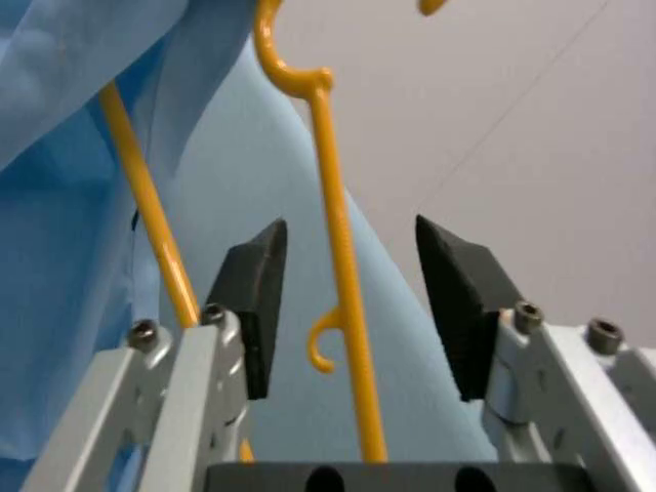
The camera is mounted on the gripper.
Checking: how far is pixel (241,233) from my camera right now?
Answer:
23.6 inches
